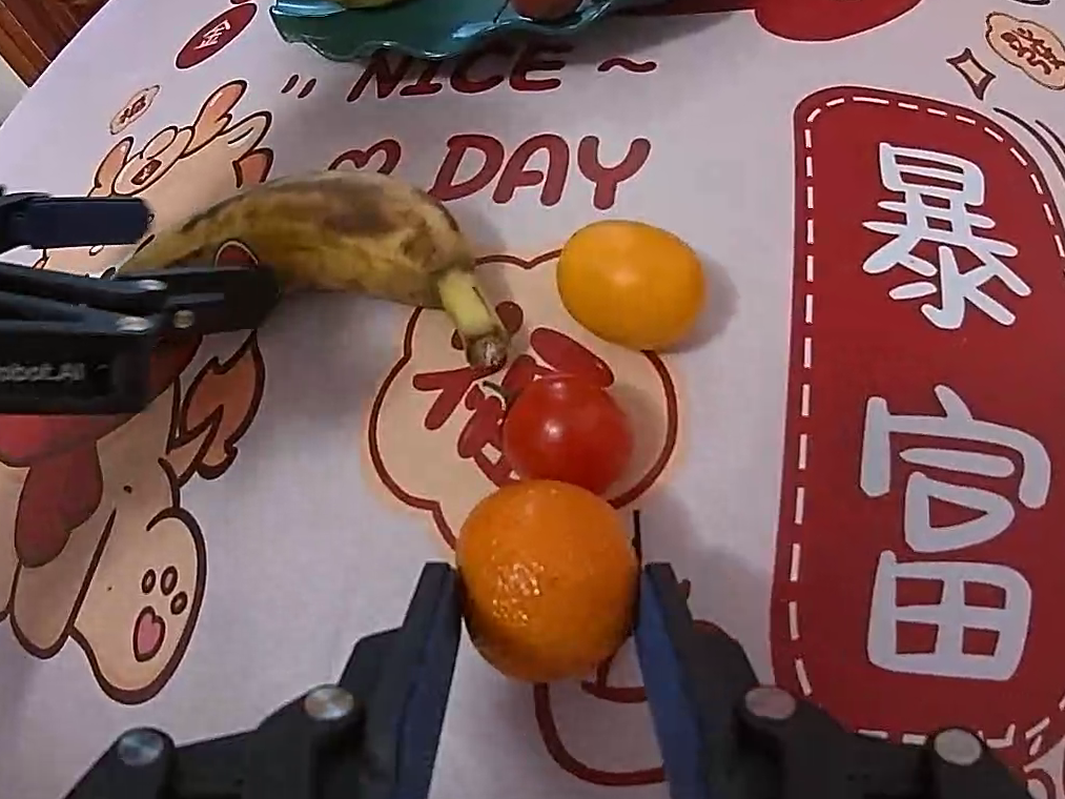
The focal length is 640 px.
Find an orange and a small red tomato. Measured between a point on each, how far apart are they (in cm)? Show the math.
Orange: at (546, 560), depth ≈ 10.9 cm
Small red tomato: at (564, 427), depth ≈ 13.5 cm
Offset across the image ≈ 2.3 cm
Depth offset = 13.5 - 10.9 = 2.6 cm
Distance = sqrt(offset across the image^2 + depth offset^2) = sqrt(2.3^2 + 2.6^2) = 3.5 cm
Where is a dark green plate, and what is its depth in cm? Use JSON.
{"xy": [458, 9], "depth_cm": 23.9}
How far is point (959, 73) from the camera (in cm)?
18.3
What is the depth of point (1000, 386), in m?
0.14
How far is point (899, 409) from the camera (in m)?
0.14
